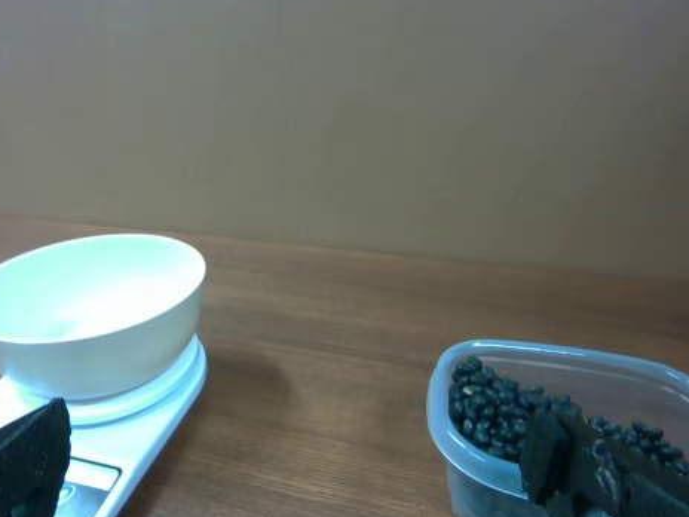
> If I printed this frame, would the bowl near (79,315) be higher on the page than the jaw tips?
yes
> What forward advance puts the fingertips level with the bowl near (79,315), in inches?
10.7 in
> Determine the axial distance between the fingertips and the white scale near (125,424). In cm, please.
17.3 cm
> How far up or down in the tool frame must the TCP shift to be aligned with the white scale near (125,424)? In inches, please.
down by 6.5 in
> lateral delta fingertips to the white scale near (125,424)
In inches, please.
left by 4.8 in
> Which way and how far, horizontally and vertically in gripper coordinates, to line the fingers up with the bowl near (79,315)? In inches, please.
left by 7.5 in, then down by 5.6 in
